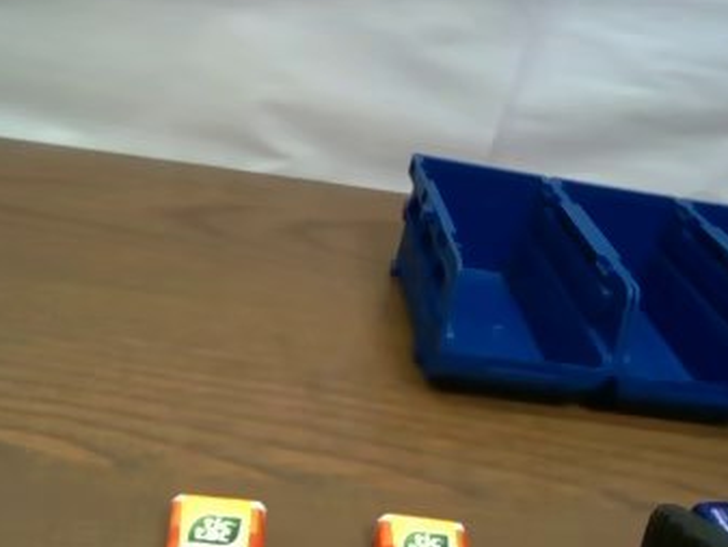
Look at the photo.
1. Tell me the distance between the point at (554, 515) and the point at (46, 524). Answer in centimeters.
23.1 centimeters
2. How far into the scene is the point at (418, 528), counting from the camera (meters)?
0.300 meters
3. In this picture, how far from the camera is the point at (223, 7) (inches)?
21.1 inches
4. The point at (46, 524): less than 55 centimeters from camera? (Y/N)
Y
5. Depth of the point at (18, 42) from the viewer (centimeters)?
53.3 centimeters
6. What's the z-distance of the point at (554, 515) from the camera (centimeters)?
34.3 centimeters
